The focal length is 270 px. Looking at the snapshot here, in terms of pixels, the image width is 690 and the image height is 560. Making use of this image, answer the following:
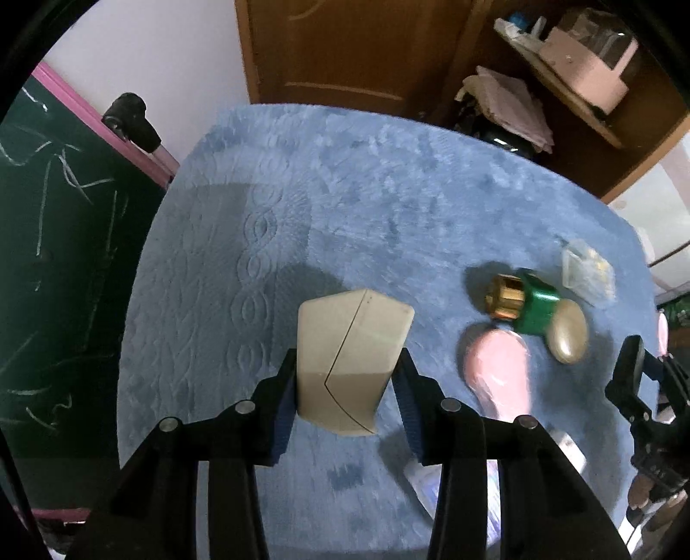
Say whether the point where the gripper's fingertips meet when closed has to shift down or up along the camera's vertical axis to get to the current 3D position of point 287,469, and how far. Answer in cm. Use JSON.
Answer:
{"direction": "down", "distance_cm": 7.3}

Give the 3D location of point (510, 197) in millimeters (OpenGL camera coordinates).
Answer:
(154, 85, -202)

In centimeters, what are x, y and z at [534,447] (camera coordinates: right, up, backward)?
(5.4, -4.5, -5.0)

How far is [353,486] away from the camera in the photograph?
0.418ft

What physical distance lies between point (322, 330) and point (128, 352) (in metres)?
0.150

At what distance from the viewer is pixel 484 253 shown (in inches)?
7.11

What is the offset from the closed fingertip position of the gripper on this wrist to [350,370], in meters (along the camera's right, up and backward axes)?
(0.002, 0.003, 0.031)

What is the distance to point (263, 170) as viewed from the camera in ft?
0.606

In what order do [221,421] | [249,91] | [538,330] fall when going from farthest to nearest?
[249,91] > [538,330] > [221,421]

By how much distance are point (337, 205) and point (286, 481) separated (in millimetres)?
185

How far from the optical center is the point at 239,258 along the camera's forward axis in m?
0.163

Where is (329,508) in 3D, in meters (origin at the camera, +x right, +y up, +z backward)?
(-0.010, -0.136, -0.121)

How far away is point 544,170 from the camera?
22.6 centimetres

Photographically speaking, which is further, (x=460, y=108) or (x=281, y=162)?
(x=460, y=108)

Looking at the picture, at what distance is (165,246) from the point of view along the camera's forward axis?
0.160 m

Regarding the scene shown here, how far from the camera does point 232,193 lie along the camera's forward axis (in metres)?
0.177

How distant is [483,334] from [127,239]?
15.40 inches

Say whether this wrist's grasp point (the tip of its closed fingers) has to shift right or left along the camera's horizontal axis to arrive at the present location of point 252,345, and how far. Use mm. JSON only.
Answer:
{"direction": "left", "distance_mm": 55}

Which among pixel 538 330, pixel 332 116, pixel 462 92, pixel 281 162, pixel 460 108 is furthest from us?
pixel 460 108

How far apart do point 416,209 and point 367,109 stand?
1.120m

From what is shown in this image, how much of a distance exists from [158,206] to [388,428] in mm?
378

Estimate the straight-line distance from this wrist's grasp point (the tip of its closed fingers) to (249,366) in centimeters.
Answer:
6.0

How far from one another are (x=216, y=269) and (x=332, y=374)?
109 mm

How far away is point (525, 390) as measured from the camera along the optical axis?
0.140 m

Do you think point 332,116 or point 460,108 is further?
point 460,108

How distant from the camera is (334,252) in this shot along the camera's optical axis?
169mm

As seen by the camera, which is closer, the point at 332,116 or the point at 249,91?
the point at 332,116
